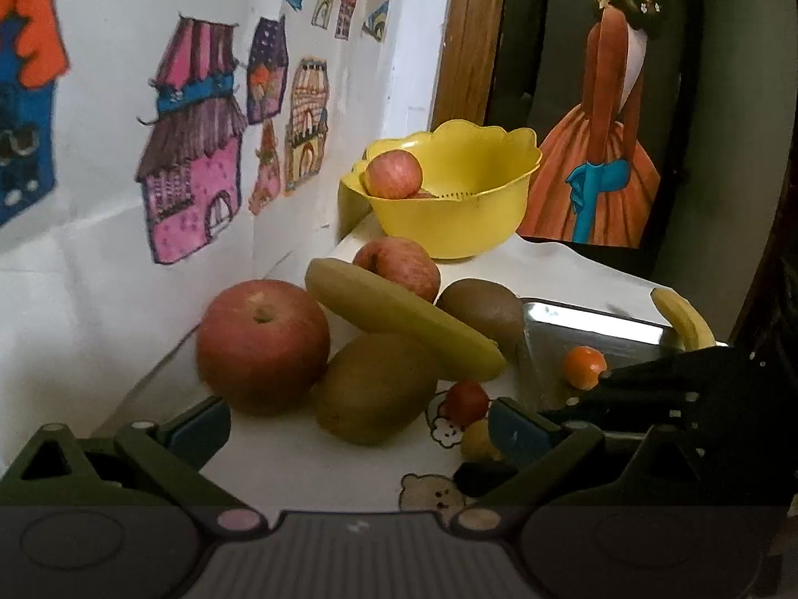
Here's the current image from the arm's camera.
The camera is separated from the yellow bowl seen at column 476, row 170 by 48.4 centimetres.
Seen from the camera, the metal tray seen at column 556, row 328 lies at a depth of 33.6 centimetres.
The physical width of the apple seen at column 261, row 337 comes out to 6.5 centimetres.
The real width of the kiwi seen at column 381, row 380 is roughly 5.0 centimetres.
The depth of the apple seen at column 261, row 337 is 18.1 centimetres.
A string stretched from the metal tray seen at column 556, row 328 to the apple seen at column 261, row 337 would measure 26.9 centimetres.
